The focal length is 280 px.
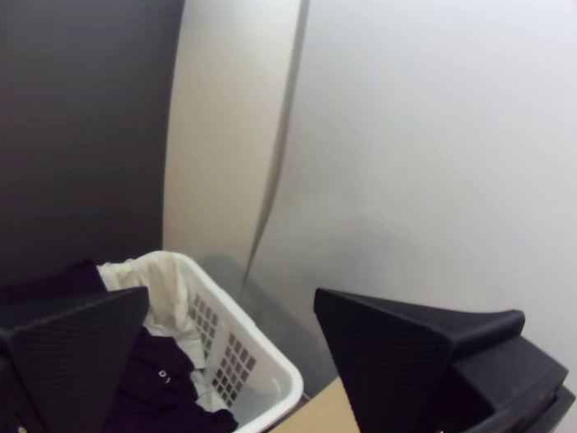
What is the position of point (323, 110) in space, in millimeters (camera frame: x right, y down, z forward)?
(77, -212, 542)

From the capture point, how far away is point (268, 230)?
708 mm

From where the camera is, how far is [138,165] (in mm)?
941

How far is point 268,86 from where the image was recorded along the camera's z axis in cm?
62.4

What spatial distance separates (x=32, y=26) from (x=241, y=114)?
0.730 meters

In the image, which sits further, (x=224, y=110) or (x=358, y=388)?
(x=224, y=110)

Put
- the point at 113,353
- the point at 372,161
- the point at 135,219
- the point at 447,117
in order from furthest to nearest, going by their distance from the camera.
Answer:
the point at 135,219
the point at 372,161
the point at 447,117
the point at 113,353

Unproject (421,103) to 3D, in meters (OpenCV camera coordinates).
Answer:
(0.231, -0.184, 0.411)

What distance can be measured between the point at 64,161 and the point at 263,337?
0.839 metres

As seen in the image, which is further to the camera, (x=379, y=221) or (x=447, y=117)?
(x=379, y=221)

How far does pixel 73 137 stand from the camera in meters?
0.701

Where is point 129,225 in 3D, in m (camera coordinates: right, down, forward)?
(-0.639, 0.033, 1.013)

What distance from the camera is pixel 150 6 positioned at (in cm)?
69.1

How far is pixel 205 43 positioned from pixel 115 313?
90.4 centimetres

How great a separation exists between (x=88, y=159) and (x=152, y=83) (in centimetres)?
35.4

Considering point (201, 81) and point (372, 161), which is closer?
point (372, 161)

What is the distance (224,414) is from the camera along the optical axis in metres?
0.409

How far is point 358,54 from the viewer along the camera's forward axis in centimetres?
45.9

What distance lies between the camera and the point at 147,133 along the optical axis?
0.919 metres

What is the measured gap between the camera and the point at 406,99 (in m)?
0.426

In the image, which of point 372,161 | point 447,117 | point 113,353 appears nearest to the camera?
point 113,353

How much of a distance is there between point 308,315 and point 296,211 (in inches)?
9.86

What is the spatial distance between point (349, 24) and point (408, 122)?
8.74 inches
